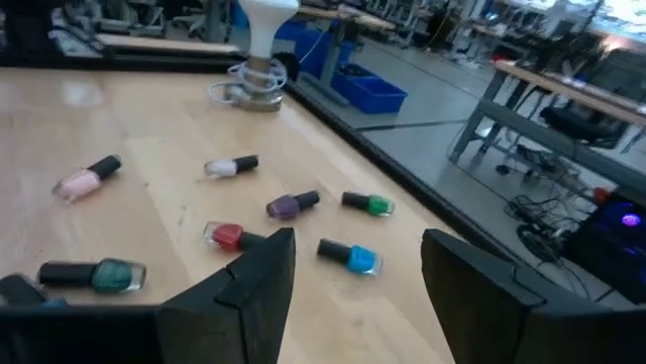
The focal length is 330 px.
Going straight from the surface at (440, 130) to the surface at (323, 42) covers 141.2 centimeters.
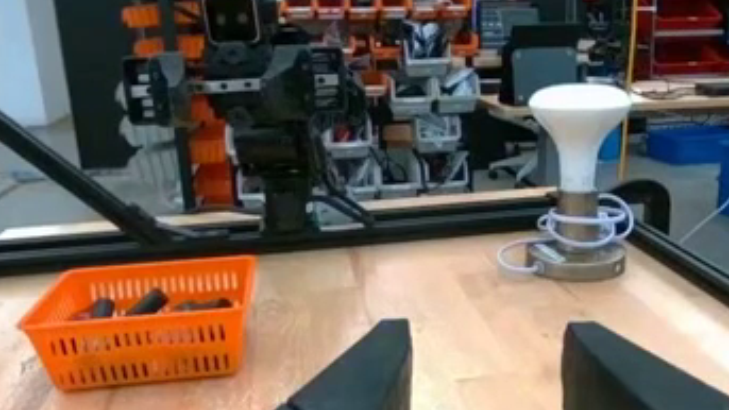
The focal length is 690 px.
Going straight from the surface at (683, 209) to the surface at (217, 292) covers 330.3 centimeters.
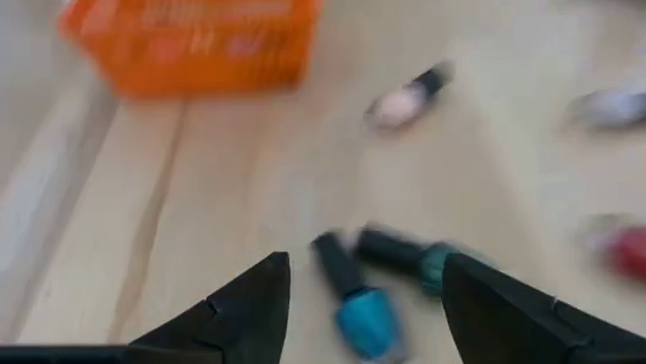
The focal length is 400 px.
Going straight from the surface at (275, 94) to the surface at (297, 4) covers 7.7 centimeters.
